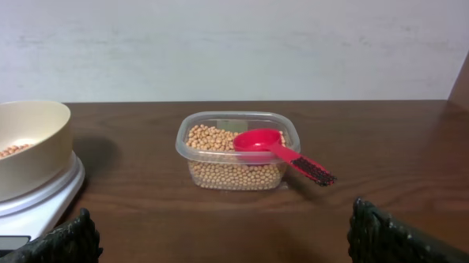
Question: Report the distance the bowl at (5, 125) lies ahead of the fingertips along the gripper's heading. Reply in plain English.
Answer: Estimated 26.3 centimetres.

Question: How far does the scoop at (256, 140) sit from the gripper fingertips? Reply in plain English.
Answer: The scoop at (256, 140) is 26.4 centimetres away.

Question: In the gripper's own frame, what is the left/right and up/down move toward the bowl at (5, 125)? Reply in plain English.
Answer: In the gripper's frame, pointing the fingers straight at the bowl at (5, 125) calls for a shift of 30.1 centimetres to the left and 5.8 centimetres down.

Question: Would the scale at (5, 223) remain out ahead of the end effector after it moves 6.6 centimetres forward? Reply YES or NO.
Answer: YES.

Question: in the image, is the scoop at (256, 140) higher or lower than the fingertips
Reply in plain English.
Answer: In the image, the scoop at (256, 140) appears higher than the fingertips.

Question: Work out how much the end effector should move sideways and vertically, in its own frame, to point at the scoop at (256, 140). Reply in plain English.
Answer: It's 5.3 centimetres to the right and 7.5 centimetres down.

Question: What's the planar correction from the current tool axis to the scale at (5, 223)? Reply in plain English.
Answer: Aligning the claw with the scale at (5, 223) in the tool frame takes 23.1 centimetres to the left and 12.7 centimetres down.

